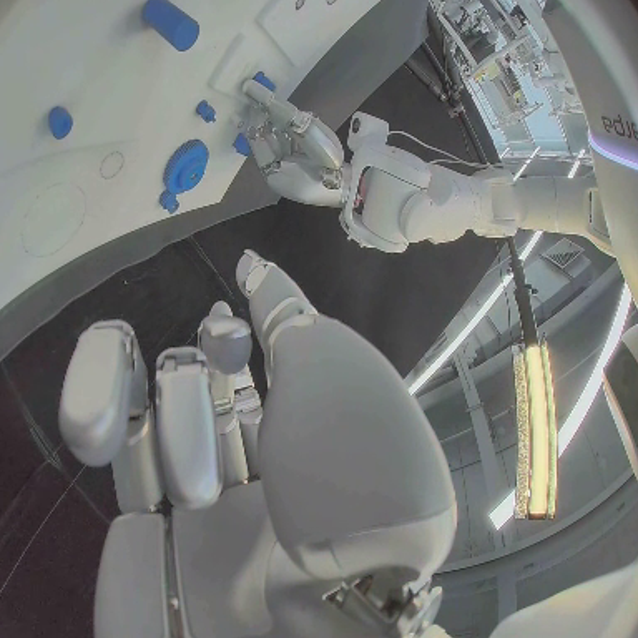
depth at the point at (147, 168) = 6.7 inches
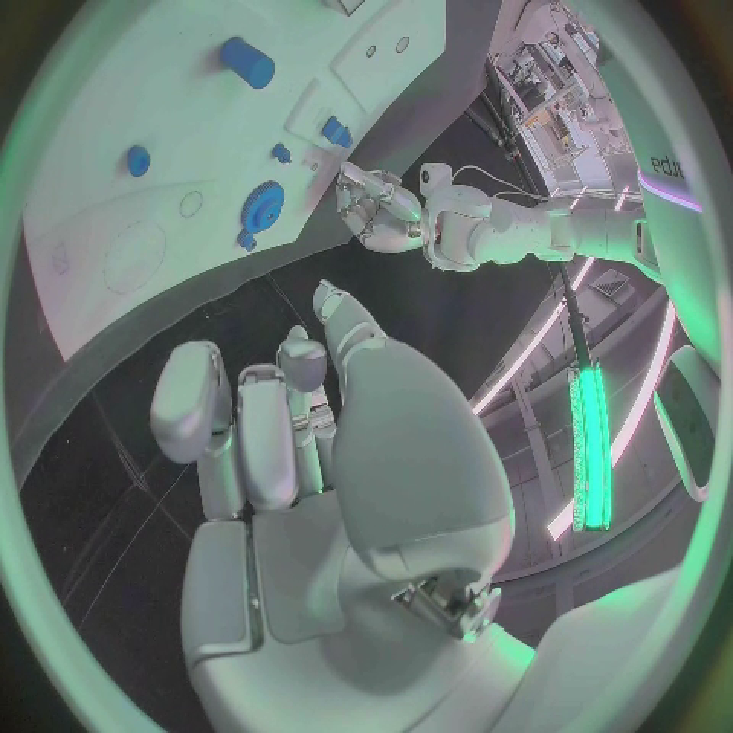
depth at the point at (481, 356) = 46.2 inches
